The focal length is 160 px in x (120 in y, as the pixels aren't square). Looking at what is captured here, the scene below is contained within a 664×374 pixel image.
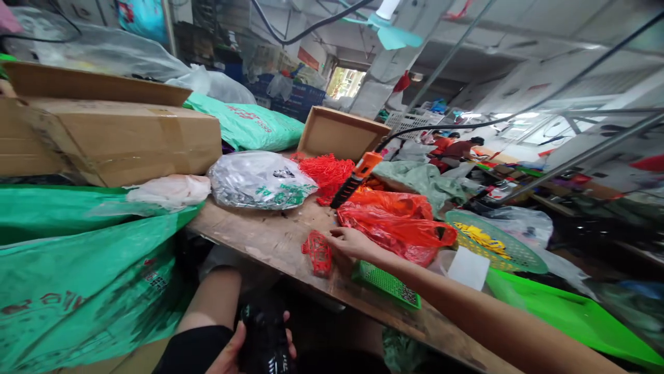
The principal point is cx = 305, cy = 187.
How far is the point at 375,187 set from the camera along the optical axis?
2.563 ft

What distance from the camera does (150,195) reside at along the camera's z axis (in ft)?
1.231

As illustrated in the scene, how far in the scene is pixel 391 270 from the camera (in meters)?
0.281

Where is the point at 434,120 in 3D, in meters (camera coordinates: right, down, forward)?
(3.539, -2.465, 4.531)

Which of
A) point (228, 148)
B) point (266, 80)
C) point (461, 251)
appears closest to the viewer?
point (461, 251)

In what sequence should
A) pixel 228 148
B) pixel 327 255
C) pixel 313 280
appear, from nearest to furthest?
pixel 313 280 → pixel 327 255 → pixel 228 148

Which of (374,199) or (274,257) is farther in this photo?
(374,199)

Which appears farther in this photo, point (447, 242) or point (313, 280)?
point (447, 242)

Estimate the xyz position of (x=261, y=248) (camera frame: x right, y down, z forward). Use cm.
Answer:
(-10.2, 18.4, 37.4)

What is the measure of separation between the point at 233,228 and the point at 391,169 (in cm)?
65.6

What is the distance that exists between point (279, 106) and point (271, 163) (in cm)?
245.7

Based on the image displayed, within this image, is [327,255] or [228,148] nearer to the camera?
[327,255]

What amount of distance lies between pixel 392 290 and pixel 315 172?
46.6 centimetres

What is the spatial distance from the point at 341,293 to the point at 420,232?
1.032ft

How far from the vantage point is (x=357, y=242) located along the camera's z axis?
0.331 metres

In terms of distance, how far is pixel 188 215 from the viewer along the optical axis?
14.85 inches

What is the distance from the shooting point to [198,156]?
489 millimetres

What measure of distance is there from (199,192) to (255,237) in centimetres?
20.7

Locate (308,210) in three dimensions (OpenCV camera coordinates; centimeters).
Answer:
(0.8, 10.0, 54.5)

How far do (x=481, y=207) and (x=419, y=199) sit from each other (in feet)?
2.386

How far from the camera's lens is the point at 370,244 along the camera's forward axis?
31.9cm

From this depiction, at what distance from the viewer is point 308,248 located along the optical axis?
1.311 feet

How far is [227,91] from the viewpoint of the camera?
0.902 metres
